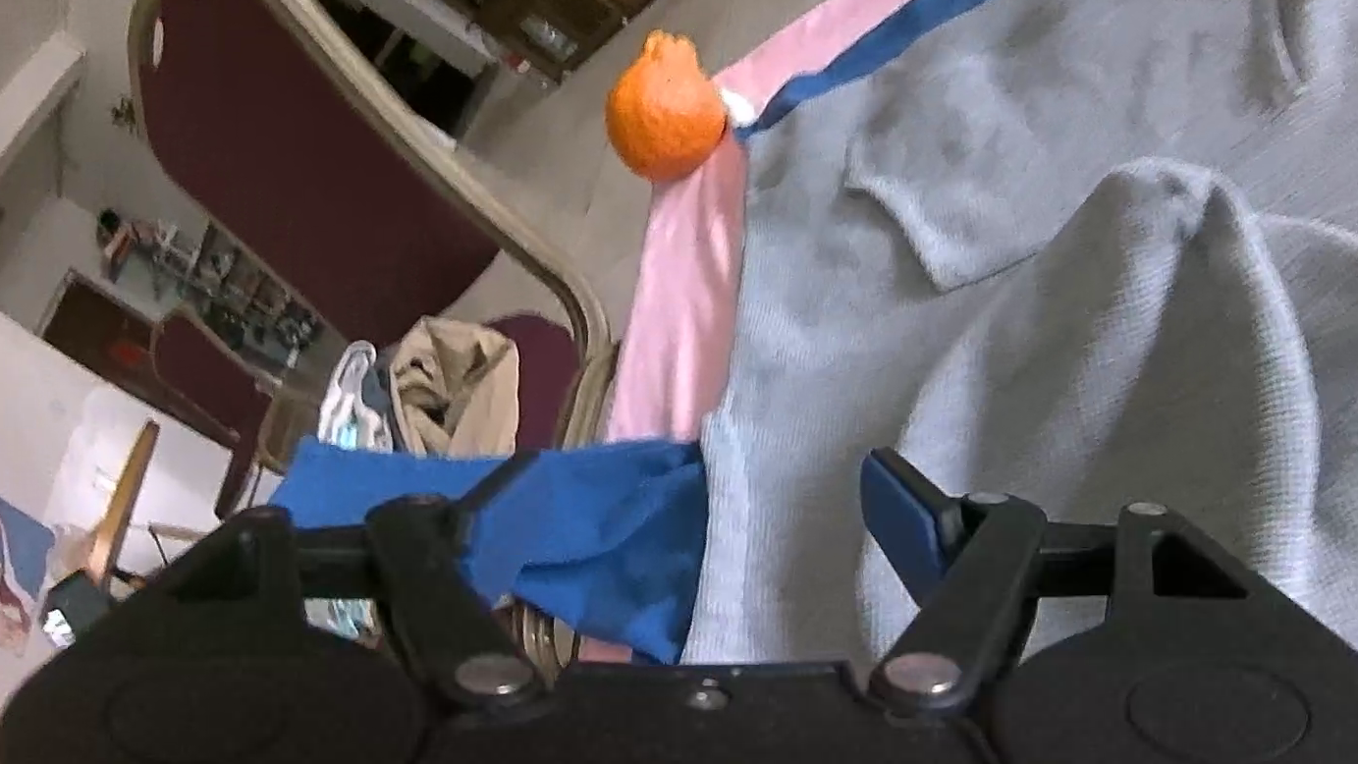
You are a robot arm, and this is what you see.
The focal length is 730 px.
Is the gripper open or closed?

The gripper is open, with a gap between its fingers.

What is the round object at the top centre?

An orange citrus fruit

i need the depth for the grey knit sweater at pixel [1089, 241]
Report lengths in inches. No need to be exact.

9 inches

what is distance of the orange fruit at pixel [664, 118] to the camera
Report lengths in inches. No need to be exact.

21 inches

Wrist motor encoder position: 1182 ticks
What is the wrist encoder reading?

The wrist motor encoder reads 1182 ticks.

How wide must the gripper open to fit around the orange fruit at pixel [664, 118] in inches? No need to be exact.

4 inches

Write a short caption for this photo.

A robot gripper hovers over grey, blue and pink fabric in a room with dark red padded chairs.

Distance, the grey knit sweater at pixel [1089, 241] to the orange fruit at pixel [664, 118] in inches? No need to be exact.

14 inches

